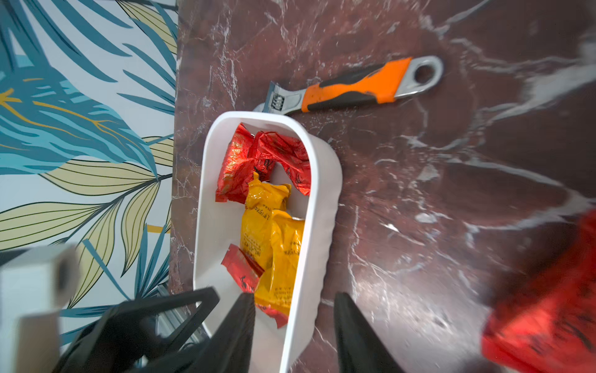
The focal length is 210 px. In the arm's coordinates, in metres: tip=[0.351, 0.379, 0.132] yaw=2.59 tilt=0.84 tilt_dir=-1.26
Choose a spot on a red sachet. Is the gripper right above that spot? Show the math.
Red sachet: at (539, 336)
Going straight down, the gripper lands at: (378, 250)
Offset right in the image: about 0.086 m
Offset up in the image: about -0.018 m
Image right, in the arm's axes = (cos(yaw), sin(yaw)) = (cos(2.59), sin(2.59)) = (-0.852, 0.524)
Image up, in the arm's axes = (-sin(yaw), cos(yaw)) = (-0.524, -0.852)
Move = offset right * image right + offset up * image up = 0.086 * (-0.852, 0.524) + (-0.018) * (-0.524, -0.852) = (-0.064, 0.060) m
Target = tip + move = (0.351, 0.379) + (-0.064, 0.060) = (0.287, 0.439) m
Distance to move = sqrt((-0.064)^2 + 0.060^2) = 0.088 m
Lined up (within 0.02 m)? 0.088 >= 0.02, so no
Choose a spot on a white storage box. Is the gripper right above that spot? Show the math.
White storage box: at (224, 224)
Going straight down, the gripper lands at: (378, 250)
Offset right in the image: about -0.189 m
Offset up in the image: about 0.008 m
Image right, in the arm's axes = (cos(yaw), sin(yaw)) = (cos(2.59), sin(2.59)) = (-0.852, 0.524)
Image up, in the arm's axes = (-sin(yaw), cos(yaw)) = (-0.524, -0.852)
Move = offset right * image right + offset up * image up = -0.189 * (-0.852, 0.524) + 0.008 * (-0.524, -0.852) = (0.157, -0.106) m
Target = tip + move = (0.351, 0.379) + (0.157, -0.106) = (0.508, 0.273) m
Distance to move = sqrt(0.157^2 + (-0.106)^2) = 0.189 m
Lined up (within 0.02 m)? 0.189 >= 0.02, so no
